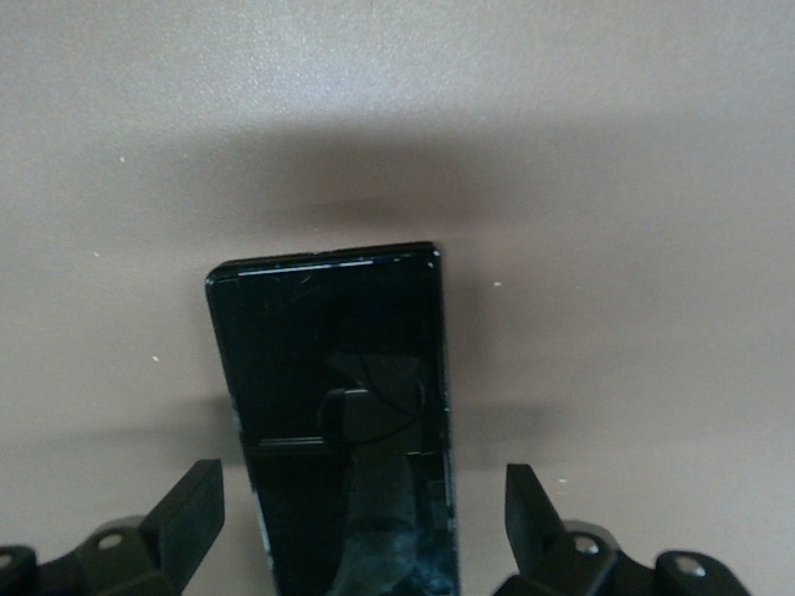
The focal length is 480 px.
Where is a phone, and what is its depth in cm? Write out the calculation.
Pixel: (329, 335)
Edge pixels: (238, 430), (449, 418)
Span in pixels = sqrt((449 - 238)^2 + (430 - 418)^2) = 211 px
True span ≈ 6.7 cm
Distance from the camera = focal length * true span / span in pixels = 480 * 6.7 / 211 = 15.2 cm
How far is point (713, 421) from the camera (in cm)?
17.9
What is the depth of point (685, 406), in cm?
17.6
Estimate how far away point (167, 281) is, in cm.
15.2
